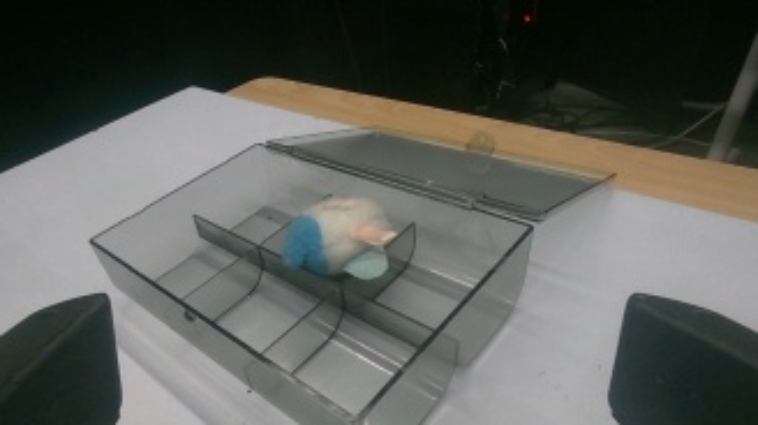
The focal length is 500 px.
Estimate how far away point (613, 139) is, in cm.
165.1
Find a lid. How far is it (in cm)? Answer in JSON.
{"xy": [472, 179], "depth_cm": 32.8}
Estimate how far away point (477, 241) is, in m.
0.244
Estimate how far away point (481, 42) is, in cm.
184.6
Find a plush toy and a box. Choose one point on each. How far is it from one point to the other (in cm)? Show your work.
Plush toy: at (338, 234), depth ≈ 23.7 cm
Box: at (345, 345), depth ≈ 23.9 cm
Difference across the image ≈ 5.3 cm
Depth difference = 23.9 - 23.7 = 0.2 cm
Straight-line distance = sqrt(difference across the image^2 + depth difference^2) = sqrt(5.3^2 + 0.2^2) = 5.3 cm
